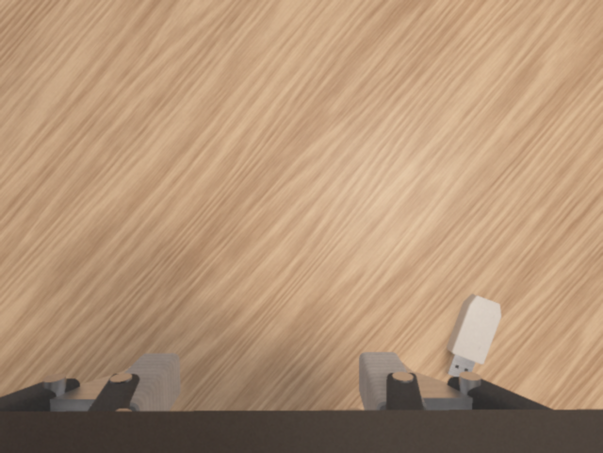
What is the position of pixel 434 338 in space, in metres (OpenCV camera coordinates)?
(0.075, 0.063, 0.230)

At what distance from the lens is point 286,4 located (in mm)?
234

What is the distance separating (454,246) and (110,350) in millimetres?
206

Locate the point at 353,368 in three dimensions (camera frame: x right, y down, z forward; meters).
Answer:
(0.030, 0.081, 0.232)

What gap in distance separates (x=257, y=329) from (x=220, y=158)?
10.0 cm

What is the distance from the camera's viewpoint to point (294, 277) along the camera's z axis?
0.233 meters

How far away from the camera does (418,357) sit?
0.231 metres

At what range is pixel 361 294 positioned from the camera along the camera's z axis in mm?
232

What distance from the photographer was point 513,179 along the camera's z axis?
0.754 feet

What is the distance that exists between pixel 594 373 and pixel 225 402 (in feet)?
0.684

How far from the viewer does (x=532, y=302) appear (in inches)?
9.02

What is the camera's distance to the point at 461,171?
0.230m

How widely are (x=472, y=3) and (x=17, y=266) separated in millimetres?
301

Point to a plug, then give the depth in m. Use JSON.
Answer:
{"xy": [472, 334], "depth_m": 0.220}

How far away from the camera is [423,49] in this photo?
0.231m
